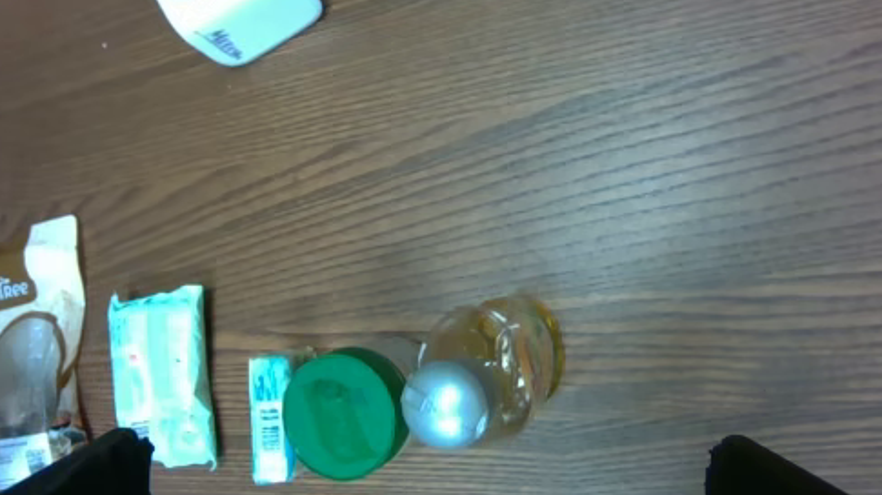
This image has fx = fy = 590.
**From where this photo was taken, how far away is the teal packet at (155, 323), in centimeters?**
41.0 cm or so.

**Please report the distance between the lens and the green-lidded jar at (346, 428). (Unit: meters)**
Estimated at 0.301 m.

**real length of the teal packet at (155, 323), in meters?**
I'd say 0.123 m.

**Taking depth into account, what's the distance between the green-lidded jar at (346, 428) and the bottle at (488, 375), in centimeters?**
approx 11.7 cm

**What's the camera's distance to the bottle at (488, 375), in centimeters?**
Close to 21.6 cm.

